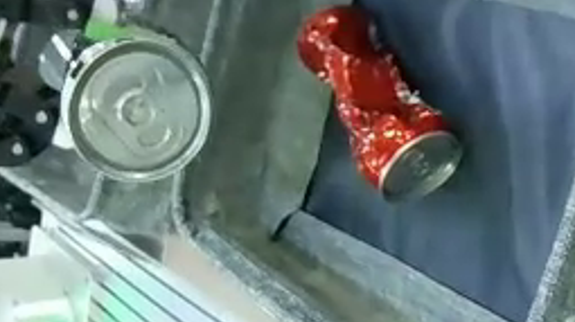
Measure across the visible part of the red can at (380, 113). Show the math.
Real span ≈ 12.5 cm
Edges: (314, 14), (432, 190)
Span in the image = √((432 - 314)² + (190 - 14)²) = 212 px
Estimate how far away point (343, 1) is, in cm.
53.2
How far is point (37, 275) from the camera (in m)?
1.130
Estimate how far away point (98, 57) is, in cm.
29.5
